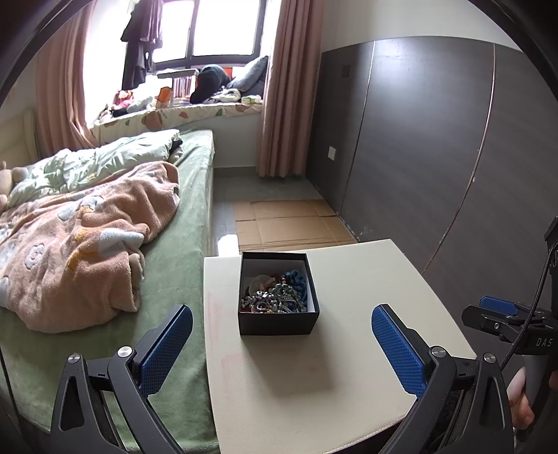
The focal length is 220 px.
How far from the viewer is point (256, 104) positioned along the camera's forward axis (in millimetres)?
1421

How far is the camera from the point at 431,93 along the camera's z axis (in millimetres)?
526

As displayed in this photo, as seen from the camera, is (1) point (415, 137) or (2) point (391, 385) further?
(1) point (415, 137)

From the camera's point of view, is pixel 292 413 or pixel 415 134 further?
pixel 415 134

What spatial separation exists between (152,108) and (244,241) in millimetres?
1459

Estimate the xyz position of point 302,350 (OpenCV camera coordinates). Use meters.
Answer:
(0.030, 0.149, 0.270)

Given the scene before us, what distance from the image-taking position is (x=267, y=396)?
8.40 inches

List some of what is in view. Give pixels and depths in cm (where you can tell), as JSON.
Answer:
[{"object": "bed", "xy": [181, 244], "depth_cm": 41.3}, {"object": "crumpled peach blanket", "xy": [87, 251]}, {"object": "pale green quilt", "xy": [105, 164], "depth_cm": 59.2}, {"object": "lidless black box", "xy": [278, 323], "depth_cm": 26.4}, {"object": "cream-white table", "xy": [366, 279], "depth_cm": 38.5}]

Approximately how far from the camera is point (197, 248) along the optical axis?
41.9 cm

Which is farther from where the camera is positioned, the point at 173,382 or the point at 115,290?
the point at 115,290

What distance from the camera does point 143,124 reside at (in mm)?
1241

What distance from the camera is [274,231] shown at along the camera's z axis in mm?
1223

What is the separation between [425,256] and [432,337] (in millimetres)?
562

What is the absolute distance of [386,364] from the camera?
251 mm

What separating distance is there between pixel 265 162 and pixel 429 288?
4.960 feet

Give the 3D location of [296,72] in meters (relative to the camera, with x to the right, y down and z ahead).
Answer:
(0.117, -1.235, 1.193)

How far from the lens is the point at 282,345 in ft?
0.90

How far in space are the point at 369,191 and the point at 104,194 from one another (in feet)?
3.73
